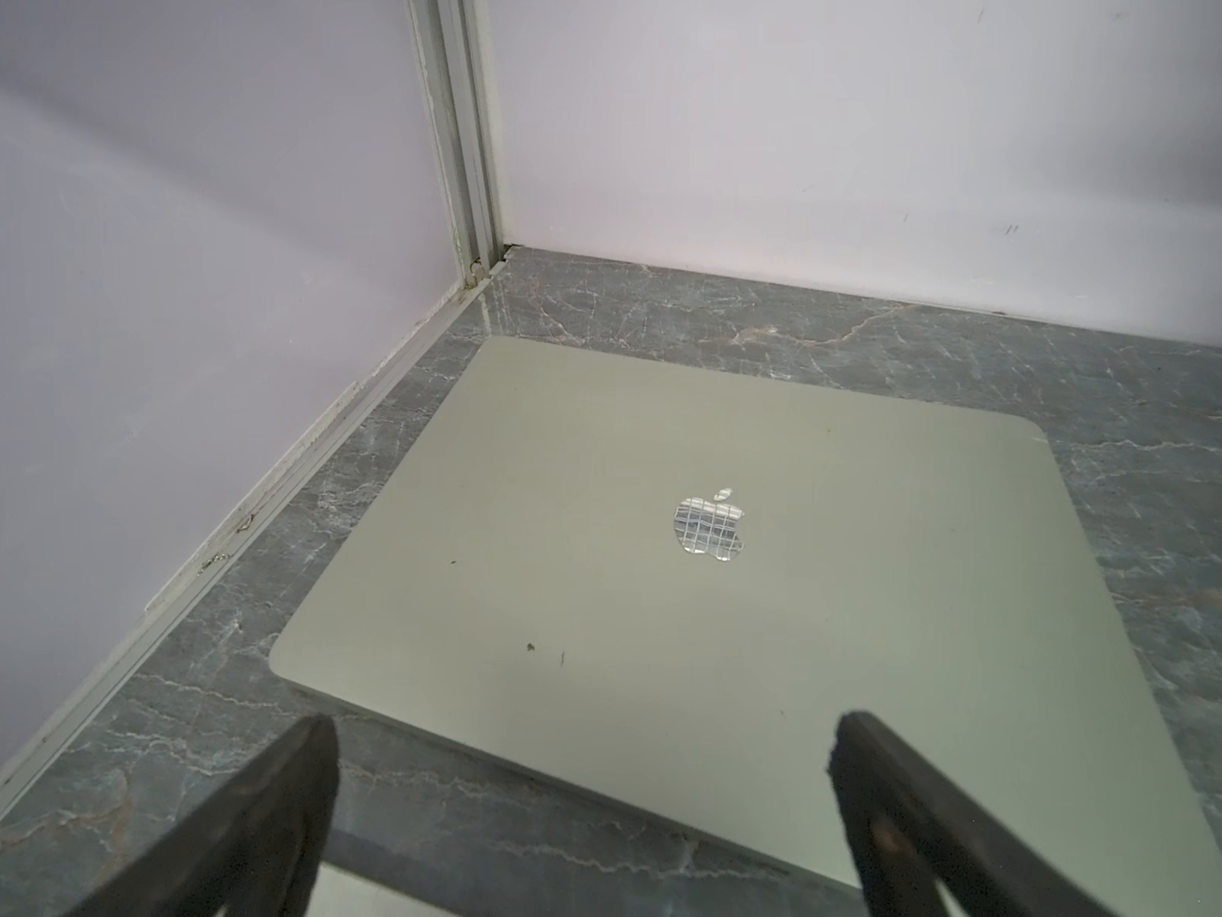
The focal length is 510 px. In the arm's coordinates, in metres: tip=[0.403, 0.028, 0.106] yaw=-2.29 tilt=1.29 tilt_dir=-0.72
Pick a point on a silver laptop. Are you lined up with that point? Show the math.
Silver laptop: pixel (656, 562)
Going straight down, the gripper lands at: (577, 861)
Error right in the picture ≈ 0.035 m
Error up in the picture ≈ 0.093 m
Picture right, in the arm's axes = (cos(yaw), sin(yaw)) = (cos(-2.29), sin(-2.29)) = (-0.659, -0.752)
Picture up, in the arm's axes = (-sin(yaw), cos(yaw)) = (0.752, -0.659)
Move = error right · picture right + error up · picture up = 0.035 · (-0.659, -0.752) + 0.093 · (0.752, -0.659) = (0.047, -0.088) m
Goal = tip + move = (0.403, 0.028) + (0.047, -0.088) = (0.450, -0.060) m
Length of the move = √(0.047² + (-0.088)²) = 0.100 m
Lined up (within 0.02 m)? 0.100 ≥ 0.02, so no
